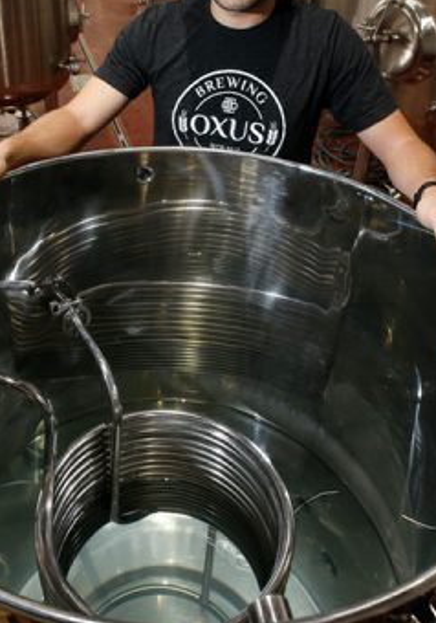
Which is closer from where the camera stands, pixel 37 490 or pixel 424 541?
pixel 424 541

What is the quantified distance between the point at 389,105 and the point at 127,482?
834 mm

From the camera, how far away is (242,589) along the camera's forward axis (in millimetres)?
1138

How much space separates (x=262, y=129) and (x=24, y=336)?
602 millimetres

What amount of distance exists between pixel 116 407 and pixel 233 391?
364 millimetres

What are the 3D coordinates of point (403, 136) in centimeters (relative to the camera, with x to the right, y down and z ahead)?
(34, -32, 117)

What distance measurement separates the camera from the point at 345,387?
1176mm

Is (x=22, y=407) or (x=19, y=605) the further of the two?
(x=22, y=407)

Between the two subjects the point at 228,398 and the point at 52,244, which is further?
the point at 228,398

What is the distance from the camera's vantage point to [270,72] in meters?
1.20

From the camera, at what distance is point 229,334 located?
122 cm

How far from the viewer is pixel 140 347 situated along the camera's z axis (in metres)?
1.22

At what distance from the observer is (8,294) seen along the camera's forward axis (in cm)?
103

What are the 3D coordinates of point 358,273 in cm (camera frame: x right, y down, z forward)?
(23, -7, 108)

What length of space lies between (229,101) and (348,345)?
0.52 m

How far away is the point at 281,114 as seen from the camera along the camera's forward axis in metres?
1.23

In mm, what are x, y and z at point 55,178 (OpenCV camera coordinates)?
(-256, -210, 982)

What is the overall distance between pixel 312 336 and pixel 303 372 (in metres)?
0.08

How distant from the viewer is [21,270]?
3.42 ft

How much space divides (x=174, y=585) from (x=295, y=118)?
0.86 metres

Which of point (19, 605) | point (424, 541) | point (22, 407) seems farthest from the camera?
point (22, 407)

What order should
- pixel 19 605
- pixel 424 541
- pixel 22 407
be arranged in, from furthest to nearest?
pixel 22 407 > pixel 424 541 > pixel 19 605

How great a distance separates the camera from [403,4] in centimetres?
214
